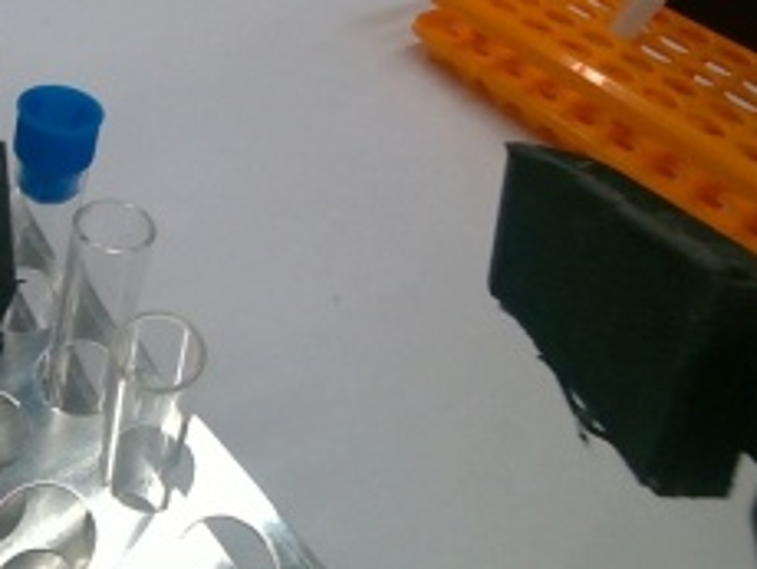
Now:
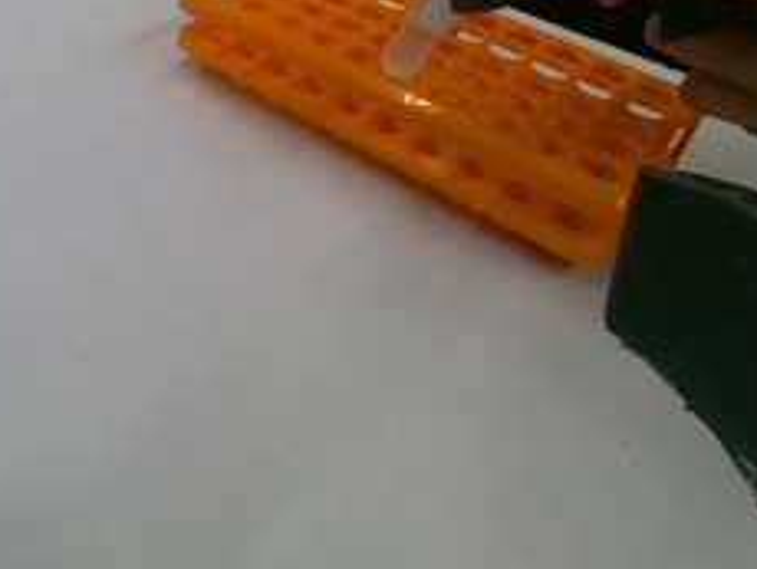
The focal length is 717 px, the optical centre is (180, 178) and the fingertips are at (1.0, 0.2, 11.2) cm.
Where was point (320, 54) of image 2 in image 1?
[571, 61]
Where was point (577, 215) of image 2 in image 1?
out of view
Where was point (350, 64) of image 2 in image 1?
[602, 75]
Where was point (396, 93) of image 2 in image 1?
[649, 111]
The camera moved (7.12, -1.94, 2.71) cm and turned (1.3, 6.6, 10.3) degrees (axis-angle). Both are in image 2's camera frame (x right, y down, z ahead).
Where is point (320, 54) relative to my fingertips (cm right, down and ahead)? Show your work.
In image 1: (571, 61)
Lens distortion: small
With the camera's turn undone = (571, 61) rotated by (-1.3, -6.6, -10.3) degrees = (445, 26)
Parallax in x = 445 − 320 = 125 px
Pixels from centre = 445 − 180 = 265 px
Depth = (focal length × move right − pixels from centre × move ahead) / parallax = (717 × 7.12 − 265 × 2.71) / 125 = (5105.04 − 718.15) / 125 = 4386.89 / 125 = 35.1 cm
Right of the camera = (x − centre x) × depth / focal length = (320 − 180) × 35.1 / 717 = 6.9 cm
Down from the camera = (y − centre y) × depth / focal length = (54 − 178) × 35.1 / 717 = -6.1 cm
Offset = (right, down, depth) − fingertips = (6.9, -6.1, 35.1) − (1.0, 0.2, 11.2) = (5.9, -6.3, 23.9) cm
Between the fingers? no
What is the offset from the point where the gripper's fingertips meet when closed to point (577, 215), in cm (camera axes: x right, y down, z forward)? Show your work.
In image 1: out of view, so can't triangulate
Depth ≈ 29.8 cm
Right of the camera = (x − centre x) × depth / focal length = (577 − 180) × 29.8 / 717 = 16.5 cm
Down from the camera = (y − centre y) × depth / focal length = (215 − 178) × 29.8 / 717 = 1.5 cm
Offset = (right, down, depth) − fingertips = (16.5, 1.5, 29.8) − (1.0, 0.2, 11.2) = (15.5, 1.3, 18.6) cm
Between the fingers? no
